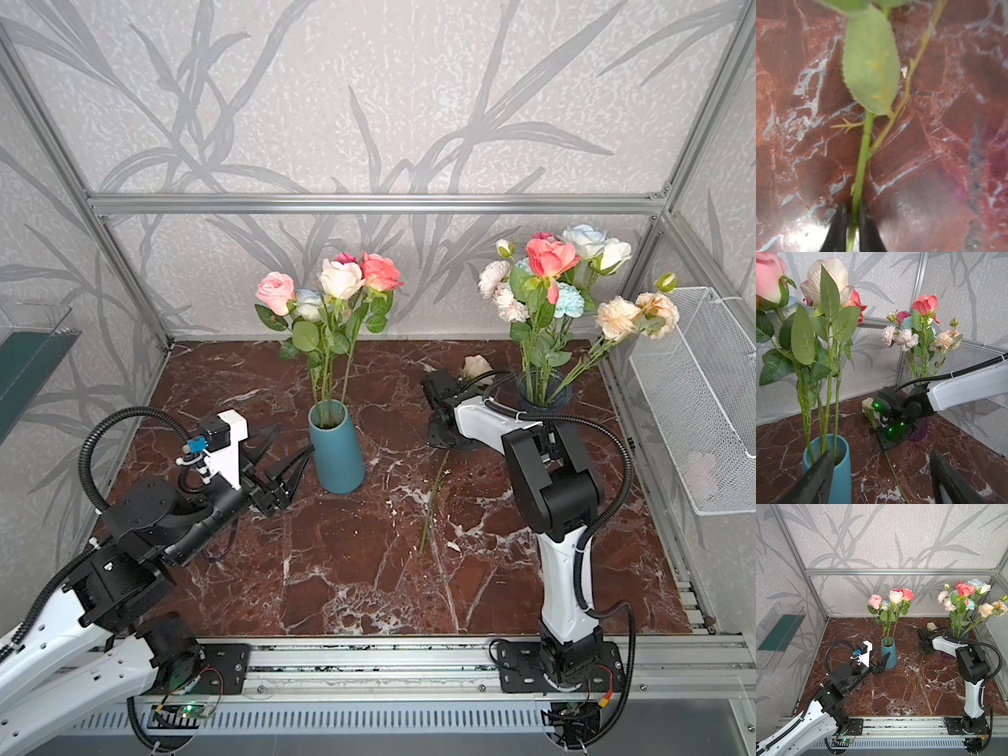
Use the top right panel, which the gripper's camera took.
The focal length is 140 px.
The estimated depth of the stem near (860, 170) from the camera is 94 mm.
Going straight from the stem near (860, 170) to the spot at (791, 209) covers 54 mm.
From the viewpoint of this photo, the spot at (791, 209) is 86 mm away.
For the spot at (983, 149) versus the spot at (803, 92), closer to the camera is the spot at (803, 92).
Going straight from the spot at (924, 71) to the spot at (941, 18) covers 33 mm.
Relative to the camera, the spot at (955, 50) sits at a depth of 104 mm.
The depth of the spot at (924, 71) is 100 mm.
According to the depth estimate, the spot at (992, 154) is 113 mm from the camera.
